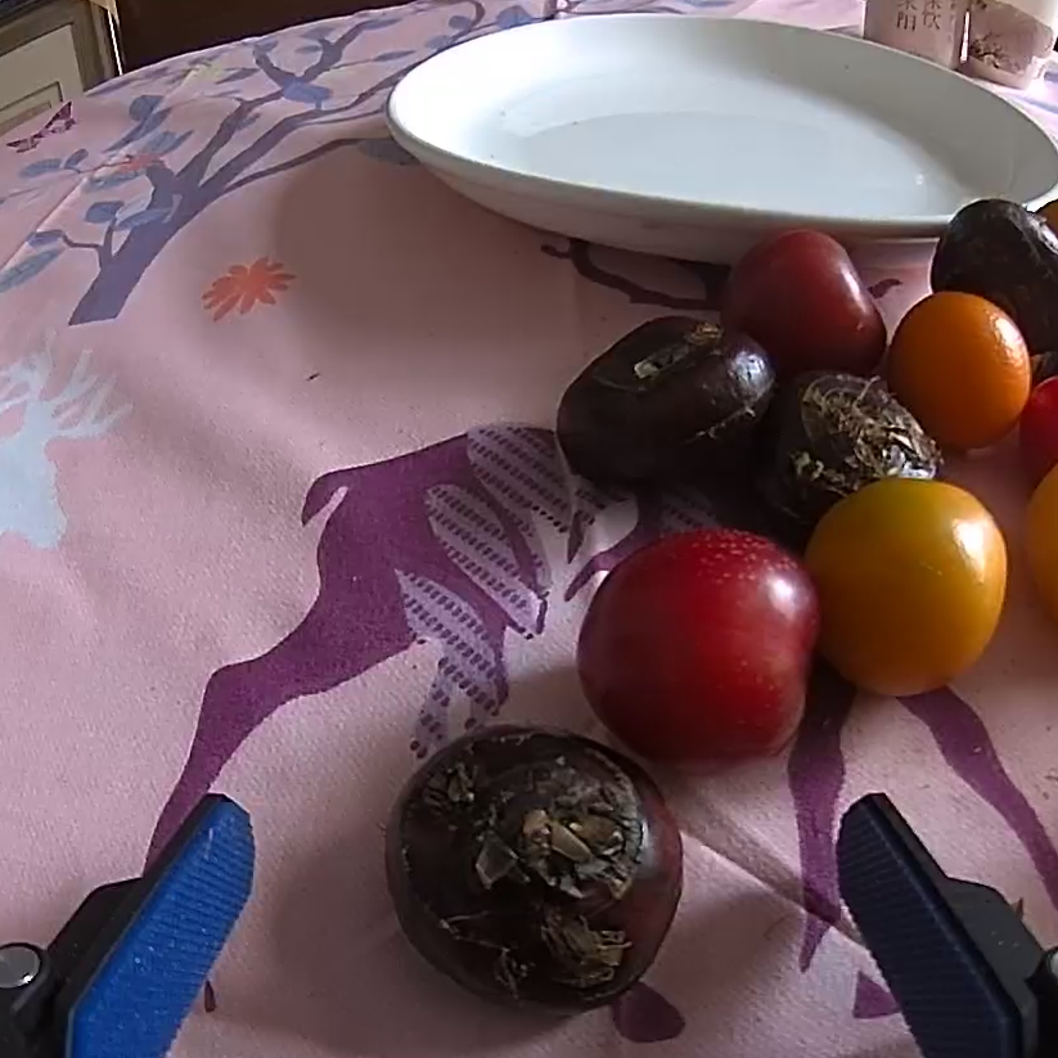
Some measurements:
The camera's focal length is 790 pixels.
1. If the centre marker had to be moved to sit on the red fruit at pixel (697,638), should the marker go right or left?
right
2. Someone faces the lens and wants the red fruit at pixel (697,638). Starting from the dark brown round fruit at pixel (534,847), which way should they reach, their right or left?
left
